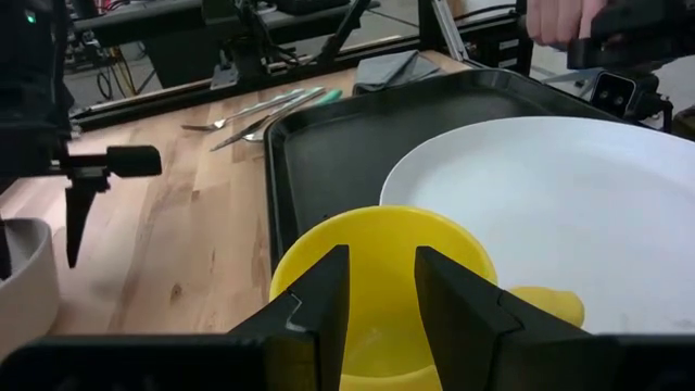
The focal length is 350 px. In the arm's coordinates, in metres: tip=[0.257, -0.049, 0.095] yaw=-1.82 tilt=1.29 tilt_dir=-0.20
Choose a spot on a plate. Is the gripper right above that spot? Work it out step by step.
Plate: at (568, 189)
Going straight down, the gripper lands: below the image
Error right in the image ≈ 0.158 m
Error up in the image ≈ 0.167 m
Image right, in the arm's axes = (cos(yaw), sin(yaw)) = (cos(-1.82), sin(-1.82)) = (-0.247, -0.969)
Image up, in the arm's axes = (-sin(yaw), cos(yaw)) = (0.969, -0.247)
Move = error right × image right + error up × image up = 0.158 × (-0.247, -0.969) + 0.167 × (0.969, -0.247) = (0.123, -0.194) m
New position = tip + move = (0.257, -0.049) + (0.123, -0.194) = (0.380, -0.243) m
Length of the move = √(0.123² + (-0.194)²) = 0.230 m
Lined up (within 0.02 m)? 0.230 ≥ 0.02, so no
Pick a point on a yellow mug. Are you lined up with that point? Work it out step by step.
Yellow mug: at (387, 358)
Going straight down, the gripper lands: below the image
Error right in the image ≈ -0.007 m
Error up in the image ≈ 0.033 m
Image right, in the arm's axes = (cos(yaw), sin(yaw)) = (cos(-1.82), sin(-1.82)) = (-0.247, -0.969)
Image up, in the arm's axes = (-sin(yaw), cos(yaw)) = (0.969, -0.247)
Move = error right × image right + error up × image up = -0.007 × (-0.247, -0.969) + 0.033 × (0.969, -0.247) = (0.034, -0.001) m
New position = tip + move = (0.257, -0.049) + (0.034, -0.001) = (0.291, -0.050) m
Length of the move = √(0.034² + (-0.001)²) = 0.034 m
Lined up (within 0.02 m)? 0.034 ≥ 0.02, so no
